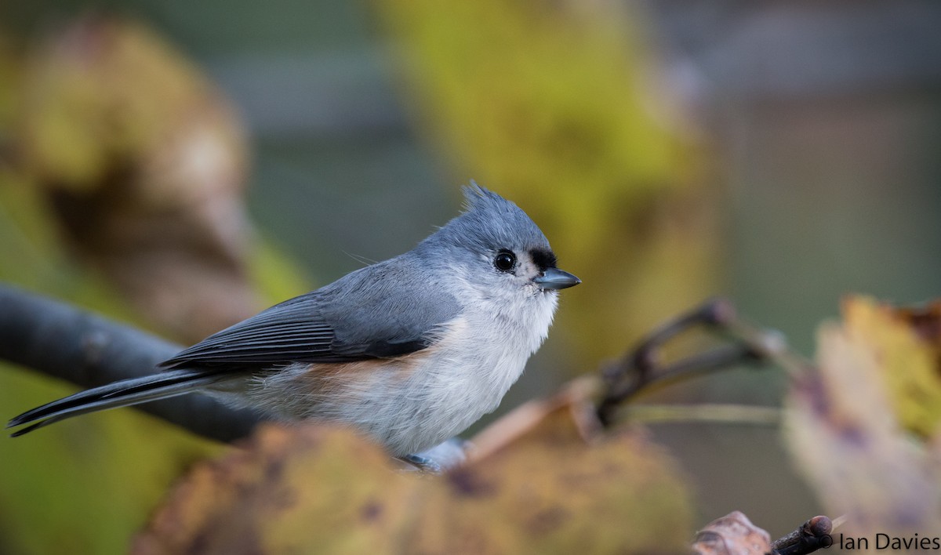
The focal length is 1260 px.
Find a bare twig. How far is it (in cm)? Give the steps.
Pixel: (697, 364)
Opposite edges: (605, 381), (775, 332)
Span in pixels = √((775 − 605)² + (381 − 332)²) = 177 px
Actual span ≈ 4.1 cm
Distance = focal length × actual span ÷ span in pixels = 1260 × 4.1 ÷ 177 = 29.2 cm
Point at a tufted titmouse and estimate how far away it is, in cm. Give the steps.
Pixel: (379, 338)
Opposite edges: (17, 432), (577, 281)
Span in pixels = √((577 − 17)² + (432 − 281)²) = 580 px
Actual span ≈ 14.0 cm
Distance = focal length × actual span ÷ span in pixels = 1260 × 14.0 ÷ 580 = 30.4 cm
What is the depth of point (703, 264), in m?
0.335
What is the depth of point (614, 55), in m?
0.323
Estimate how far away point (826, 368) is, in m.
0.242
